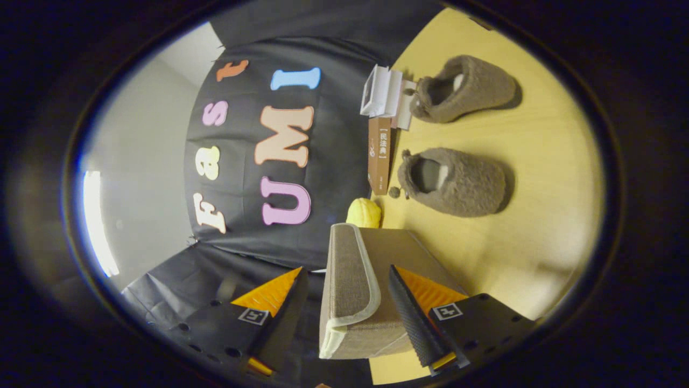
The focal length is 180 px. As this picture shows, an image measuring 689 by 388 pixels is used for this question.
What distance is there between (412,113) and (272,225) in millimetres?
973

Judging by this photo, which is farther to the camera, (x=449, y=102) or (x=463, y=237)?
(x=463, y=237)

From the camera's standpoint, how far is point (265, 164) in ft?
2.832

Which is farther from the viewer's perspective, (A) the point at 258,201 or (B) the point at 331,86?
(A) the point at 258,201

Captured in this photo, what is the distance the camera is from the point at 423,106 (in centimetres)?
21.5

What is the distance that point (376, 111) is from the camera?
50.5 cm

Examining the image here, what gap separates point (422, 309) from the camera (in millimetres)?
73

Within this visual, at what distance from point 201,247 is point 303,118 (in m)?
1.225

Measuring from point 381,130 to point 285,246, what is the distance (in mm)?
927

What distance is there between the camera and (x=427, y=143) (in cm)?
33.0

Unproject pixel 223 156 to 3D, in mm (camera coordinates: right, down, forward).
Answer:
(-740, -302, 822)

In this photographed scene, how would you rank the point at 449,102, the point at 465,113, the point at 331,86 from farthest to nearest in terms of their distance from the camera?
the point at 331,86
the point at 465,113
the point at 449,102

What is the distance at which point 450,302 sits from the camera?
2.93 inches

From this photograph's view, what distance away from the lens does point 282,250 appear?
1031mm

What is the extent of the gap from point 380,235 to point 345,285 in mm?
171

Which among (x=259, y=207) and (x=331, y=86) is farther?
(x=259, y=207)

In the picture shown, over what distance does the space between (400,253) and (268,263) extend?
1018 millimetres

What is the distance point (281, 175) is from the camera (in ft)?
2.926

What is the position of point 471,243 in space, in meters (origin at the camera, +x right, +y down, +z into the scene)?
(0.159, 0.063, 0.182)

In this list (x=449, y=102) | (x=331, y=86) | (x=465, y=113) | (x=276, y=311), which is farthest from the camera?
(x=331, y=86)

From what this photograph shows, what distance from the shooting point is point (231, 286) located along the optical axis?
2.359 feet

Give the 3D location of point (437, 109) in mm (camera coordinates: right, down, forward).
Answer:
(124, -148, 193)

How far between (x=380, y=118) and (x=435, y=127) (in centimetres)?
20.9
